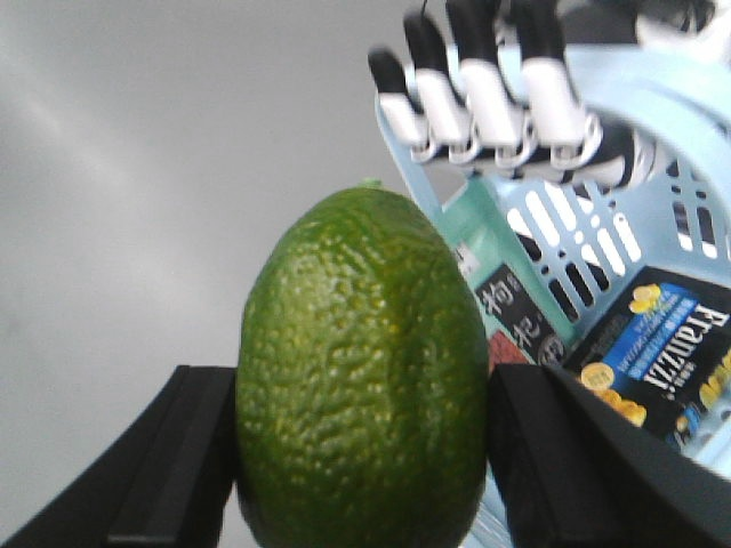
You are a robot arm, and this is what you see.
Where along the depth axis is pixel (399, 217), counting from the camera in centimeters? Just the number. 12.7
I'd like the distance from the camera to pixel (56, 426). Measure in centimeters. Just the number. 141.4
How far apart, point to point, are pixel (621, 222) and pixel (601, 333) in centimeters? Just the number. 9.7
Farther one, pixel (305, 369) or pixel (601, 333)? pixel (601, 333)
